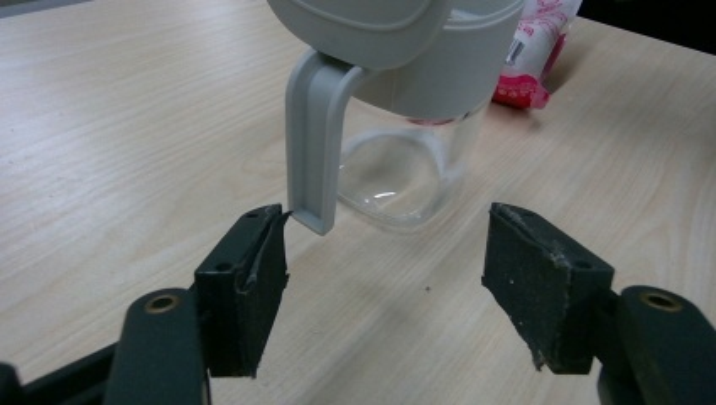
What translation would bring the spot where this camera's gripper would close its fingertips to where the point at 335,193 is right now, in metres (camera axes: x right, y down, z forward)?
(-0.019, -0.011, 0.030)

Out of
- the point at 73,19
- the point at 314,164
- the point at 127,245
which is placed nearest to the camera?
the point at 314,164

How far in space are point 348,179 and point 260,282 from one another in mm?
142

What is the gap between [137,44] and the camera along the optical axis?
0.33 metres

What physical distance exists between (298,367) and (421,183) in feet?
0.40

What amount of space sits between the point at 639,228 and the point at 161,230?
0.26 metres

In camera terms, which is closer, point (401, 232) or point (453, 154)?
point (401, 232)

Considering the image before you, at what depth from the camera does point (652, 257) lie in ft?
0.62

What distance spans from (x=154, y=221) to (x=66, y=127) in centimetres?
11.5

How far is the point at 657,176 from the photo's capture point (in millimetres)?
237

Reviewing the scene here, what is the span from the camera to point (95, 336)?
0.475 ft

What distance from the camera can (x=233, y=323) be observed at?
2.69 inches

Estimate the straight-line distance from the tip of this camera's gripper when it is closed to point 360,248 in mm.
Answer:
70

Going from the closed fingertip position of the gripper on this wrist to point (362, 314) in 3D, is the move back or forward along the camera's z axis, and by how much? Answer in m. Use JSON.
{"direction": "forward", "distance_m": 0.044}

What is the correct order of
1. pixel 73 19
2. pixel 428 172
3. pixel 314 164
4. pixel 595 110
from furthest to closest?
pixel 73 19 → pixel 595 110 → pixel 428 172 → pixel 314 164

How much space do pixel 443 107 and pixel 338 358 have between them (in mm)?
105

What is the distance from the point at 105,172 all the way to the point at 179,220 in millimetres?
63

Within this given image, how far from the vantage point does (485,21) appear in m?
0.12

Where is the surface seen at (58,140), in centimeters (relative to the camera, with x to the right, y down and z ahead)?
(-18.7, -3.8, 22.6)

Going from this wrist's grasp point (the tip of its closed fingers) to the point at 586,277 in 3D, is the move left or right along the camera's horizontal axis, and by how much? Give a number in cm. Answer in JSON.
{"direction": "right", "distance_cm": 3.3}

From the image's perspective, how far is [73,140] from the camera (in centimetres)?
22.7

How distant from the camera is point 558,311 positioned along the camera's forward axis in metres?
0.07

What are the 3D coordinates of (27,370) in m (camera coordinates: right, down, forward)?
(-0.122, 0.062, 0.135)

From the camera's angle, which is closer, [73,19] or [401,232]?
[401,232]

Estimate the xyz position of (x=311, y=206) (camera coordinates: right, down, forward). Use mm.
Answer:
(-19, 2, 149)

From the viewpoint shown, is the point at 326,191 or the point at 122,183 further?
the point at 122,183

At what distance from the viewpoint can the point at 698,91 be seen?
1.064 feet
